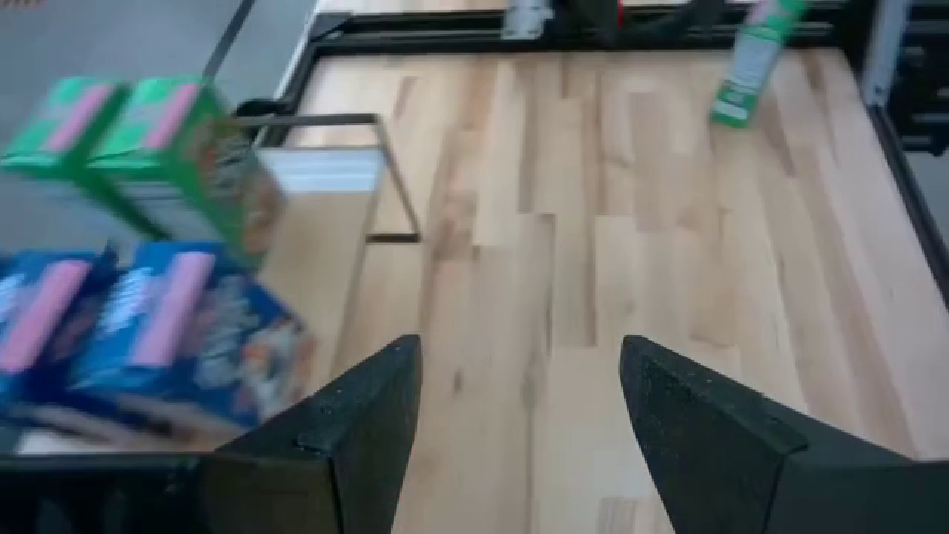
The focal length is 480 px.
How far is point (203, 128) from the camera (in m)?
0.296
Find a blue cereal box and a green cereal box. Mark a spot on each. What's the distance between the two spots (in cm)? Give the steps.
Blue cereal box: pixel (199, 355), depth ≈ 21.4 cm
Green cereal box: pixel (175, 157), depth ≈ 27.2 cm
Difference in the image plane ≈ 11.3 cm
Depth difference = 27.2 − 21.4 = 5.8 cm
Distance = √(difference in the image plane² + depth difference²) = √(11.3² + 5.8²) = 12.7 cm
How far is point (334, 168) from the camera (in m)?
0.403
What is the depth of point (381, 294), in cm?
50.9
